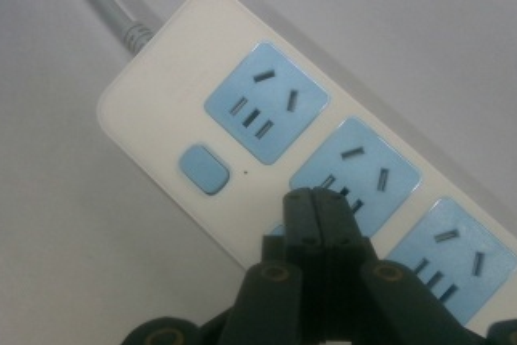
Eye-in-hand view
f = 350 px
Query: Express, in the camera's frame, the shift needed to bring the blue button at pixel x=201, y=166 to the location of the power strip at pixel x=241, y=129: left/right, up/down, forward/back. Measure in mm.
Result: right by 14, up by 13 and forward by 1
Query: Is the blue button less than 27 mm in width?
Result: yes
